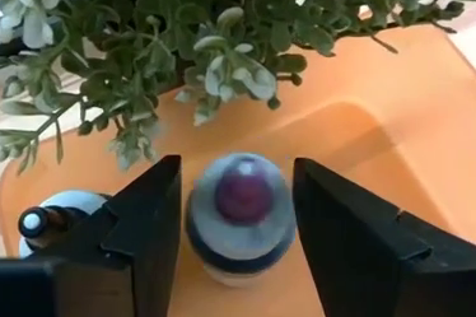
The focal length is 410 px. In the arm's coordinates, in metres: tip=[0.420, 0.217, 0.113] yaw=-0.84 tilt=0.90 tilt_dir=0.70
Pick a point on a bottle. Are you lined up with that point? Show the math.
Bottle: at (238, 224)
Spot straight below the gripper: (221, 258)
Error right in the image ≈ -0.002 m
Error up in the image ≈ -0.009 m, after correcting for the viewing angle (in raw pixels, the point is above the landing spot)
Image right, in the arm's axes = (cos(yaw), sin(yaw)) = (cos(-0.84), sin(-0.84)) = (0.667, -0.745)
Image up, in the arm's axes = (-sin(yaw), cos(yaw)) = (0.745, 0.667)
Move = error right · image right + error up · image up = -0.002 · (0.667, -0.745) + (-0.009) · (0.745, 0.667) = (-0.008, -0.005) m
New position = tip + move = (0.420, 0.217) + (-0.008, -0.005) = (0.412, 0.212) m
Distance to move = √((-0.008)² + (-0.005)²) = 0.009 m
Lined up (within 0.02 m)? 0.009 < 0.02, so yes
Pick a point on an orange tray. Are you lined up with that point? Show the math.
Orange tray: at (397, 117)
Spot straight below the gripper: (221, 258)
Error right in the image ≈ 0.101 m
Error up in the image ≈ 0.076 m
Image right, in the arm's axes = (cos(yaw), sin(yaw)) = (cos(-0.84), sin(-0.84)) = (0.667, -0.745)
Image up, in the arm's axes = (-sin(yaw), cos(yaw)) = (0.745, 0.667)
Move = error right · image right + error up · image up = 0.101 · (0.667, -0.745) + 0.076 · (0.745, 0.667) = (0.124, -0.025) m
New position = tip + move = (0.420, 0.217) + (0.124, -0.025) = (0.544, 0.192) m
Distance to move = √(0.124² + (-0.025)²) = 0.126 m
Lined up (within 0.02 m)? 0.126 ≥ 0.02, so no
